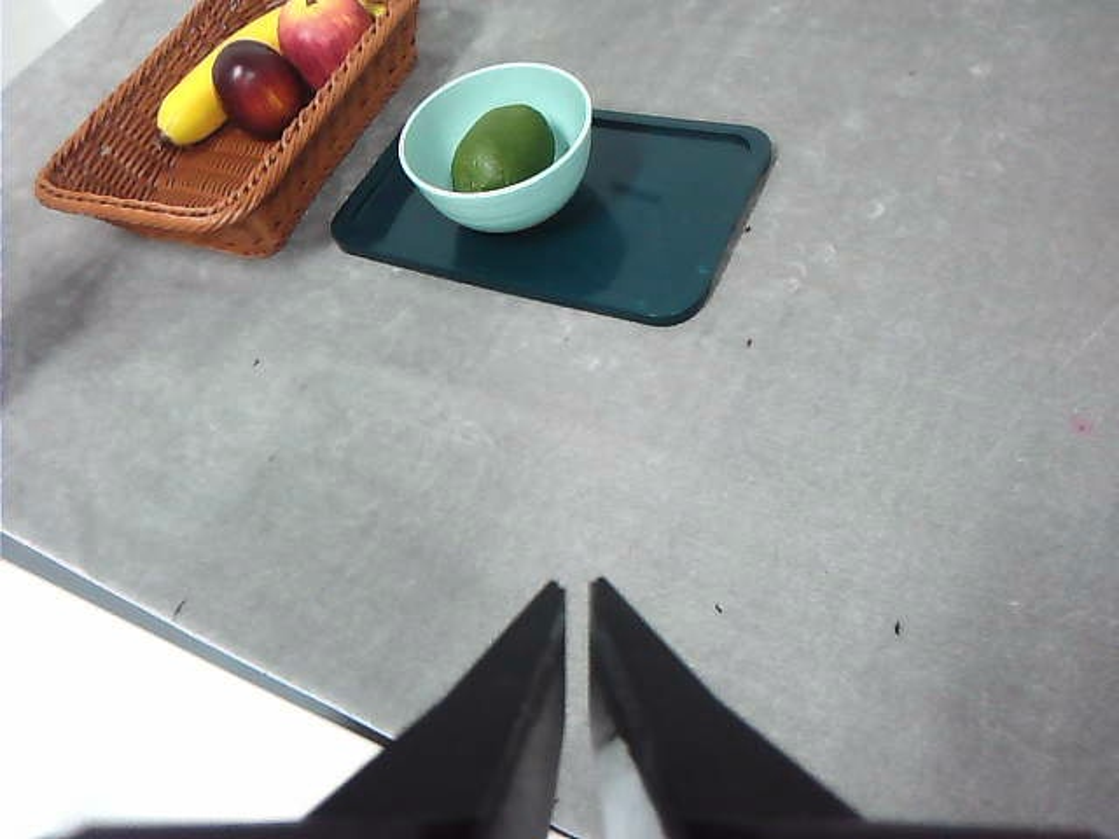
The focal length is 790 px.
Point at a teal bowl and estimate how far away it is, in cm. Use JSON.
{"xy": [432, 131], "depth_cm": 49.3}
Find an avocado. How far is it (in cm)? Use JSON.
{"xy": [507, 147], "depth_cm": 46.4}
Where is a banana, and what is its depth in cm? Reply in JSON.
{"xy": [193, 112], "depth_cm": 57.9}
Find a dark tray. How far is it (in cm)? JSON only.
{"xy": [635, 245], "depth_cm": 47.9}
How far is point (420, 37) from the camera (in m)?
0.657
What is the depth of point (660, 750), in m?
0.075
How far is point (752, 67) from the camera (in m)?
0.552
